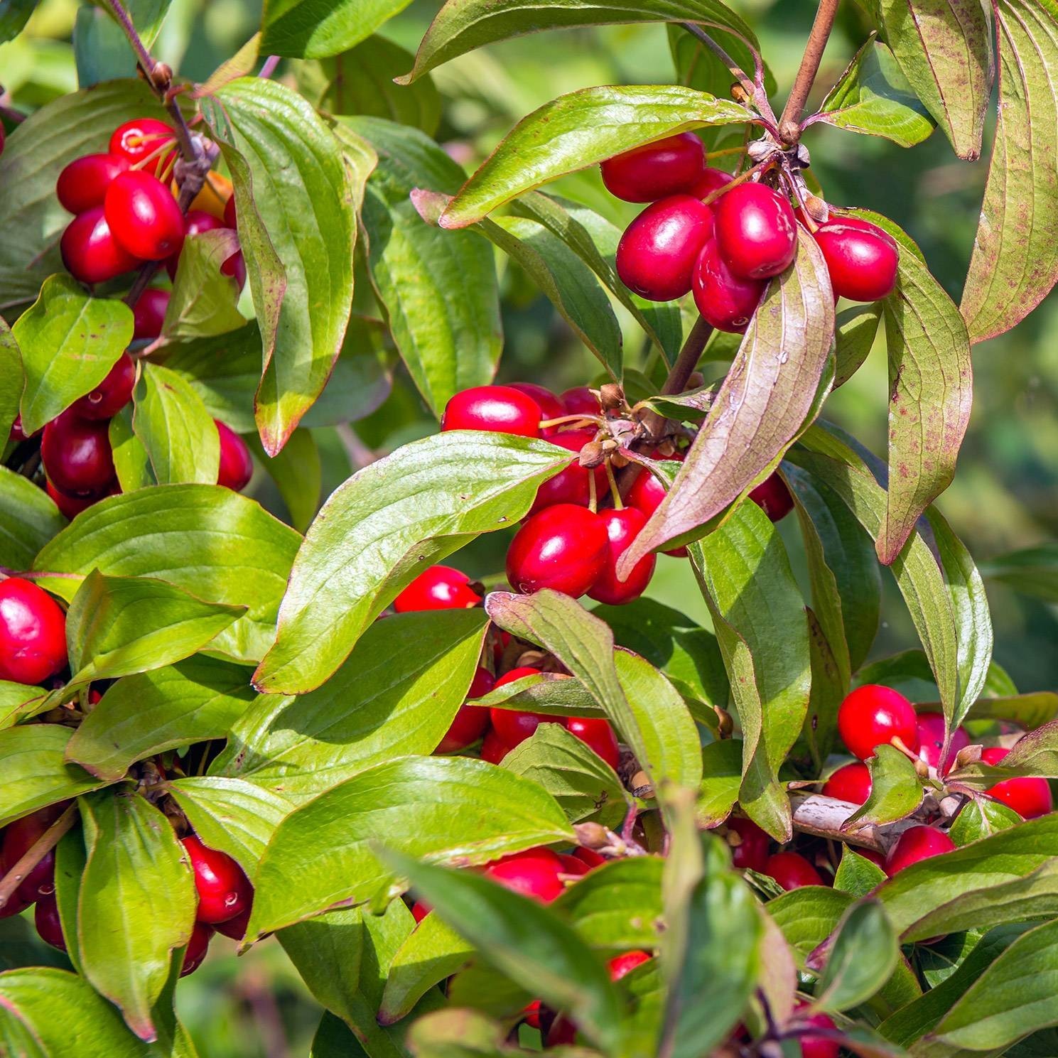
Question: how far apart the cornelian cherry fruit seen at 664,248 and the cluster of red berries seen at 728,236
In centimetres, please.
Answer: 1.3 centimetres

Question: real length of the cluster of red berries seen at 728,236 in centimetres?
Answer: 4.0 centimetres

Question: Say which is nearer to the lens: the green leaf seen at 289,239 or the cluster of red berries seen at 728,236.
Answer: the cluster of red berries

Question: If I'm looking through this camera, how far away is the cornelian cherry fruit seen at 664,248 in centimetres?
Answer: 23.7 centimetres

